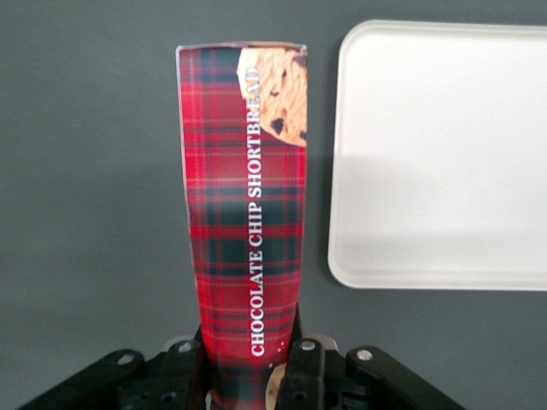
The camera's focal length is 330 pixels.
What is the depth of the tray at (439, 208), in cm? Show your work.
Physical size ≈ 26.5 cm
Edge pixels: (437, 288), (440, 23)
Size in pixels = √((440 − 437)² + (288 − 23)²) = 265 px
Distance from the camera = focal length × physical size / size in pixels = 330 × 26.5 / 265 = 33.0 cm
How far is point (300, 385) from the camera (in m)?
0.088
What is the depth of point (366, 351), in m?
0.107
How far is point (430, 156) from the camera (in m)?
0.333
